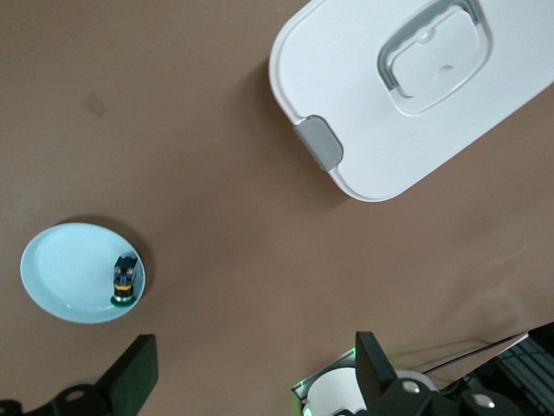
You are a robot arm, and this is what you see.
the spot at pixel [207, 344] vs the spot at pixel [157, 91] depth delta (inches): 6.8
the spot at pixel [115, 150] depth (inches): 19.5
3D distance between the spot at pixel [207, 344] and the light blue plate seen at [65, 269] (inches): 11.2
farther target (the light blue plate seen at [65, 269], the spot at pixel [290, 101]): light blue plate seen at [65, 269]
straight-line distance the spot at pixel [478, 223] to the spot at pixel [290, 101] (inches): 18.9
the spot at pixel [35, 281] distance from lens (inches): 21.3
estimated 3D distance, the spot at pixel [241, 277] to the spot at pixel [35, 281] (inches): 13.2
d(the spot at pixel [115, 150], the spot at pixel [157, 91]) (inches): 4.3
